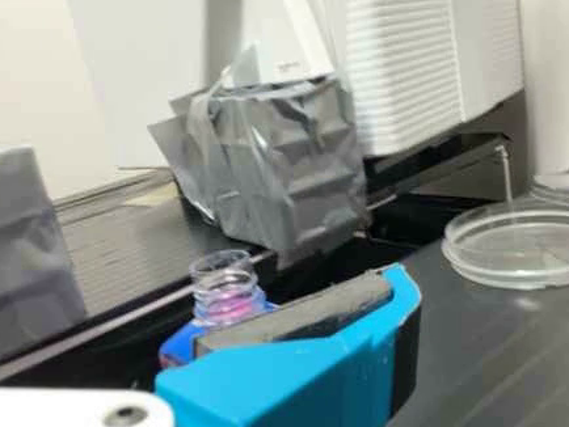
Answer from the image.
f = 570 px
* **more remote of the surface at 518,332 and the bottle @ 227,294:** The bottle @ 227,294
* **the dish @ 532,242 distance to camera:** 35 centimeters
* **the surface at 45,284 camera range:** 36 centimeters
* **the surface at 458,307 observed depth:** 29 centimeters
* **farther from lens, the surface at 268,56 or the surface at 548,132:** The surface at 548,132
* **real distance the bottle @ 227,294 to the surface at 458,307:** 13 centimeters
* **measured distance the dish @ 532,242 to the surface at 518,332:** 11 centimeters
